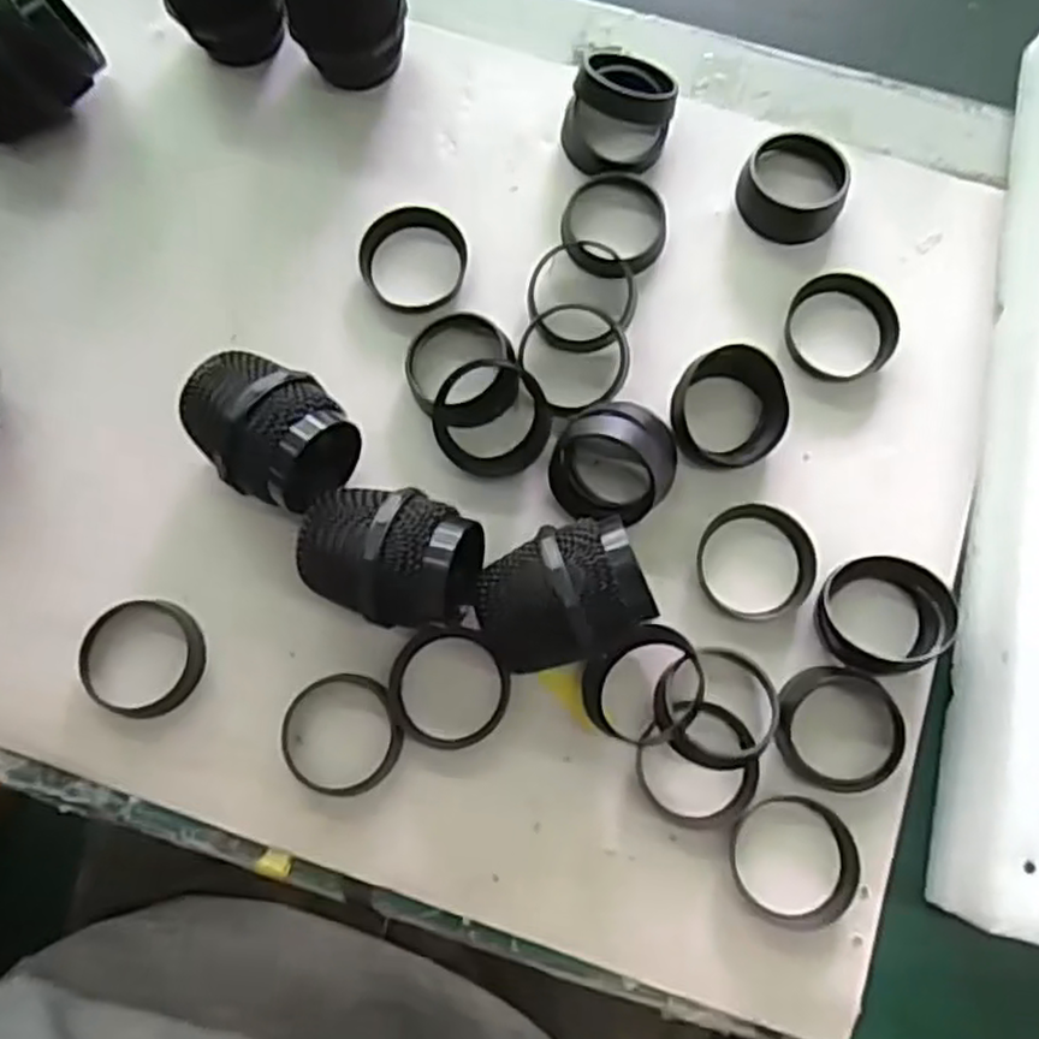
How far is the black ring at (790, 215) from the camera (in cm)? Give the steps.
Opposite edges: (735, 188), (849, 188)
Actual span: about 4.7 cm
Span in pixels = 849 - 735 = 114 px
Focal length: about 850 px
Depth = focal length * actual span / span in pixels = 850 * 4.7 / 114 = 35.0 cm
